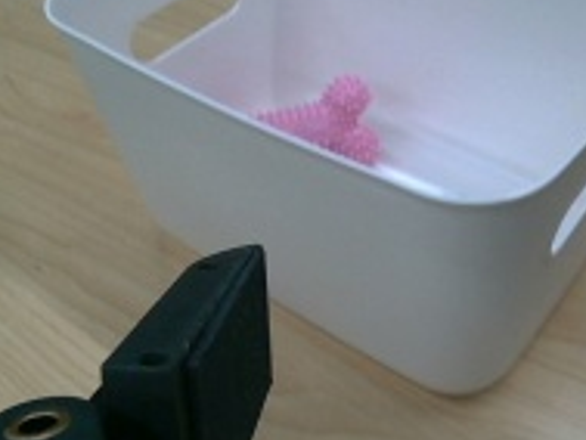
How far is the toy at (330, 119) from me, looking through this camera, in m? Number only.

0.413

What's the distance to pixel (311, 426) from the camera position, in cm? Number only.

32.6

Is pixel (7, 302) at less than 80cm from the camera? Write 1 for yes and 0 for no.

1

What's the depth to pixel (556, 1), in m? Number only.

0.334

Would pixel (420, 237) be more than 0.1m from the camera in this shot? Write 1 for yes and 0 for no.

1

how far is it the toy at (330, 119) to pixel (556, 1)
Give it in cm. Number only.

14.5

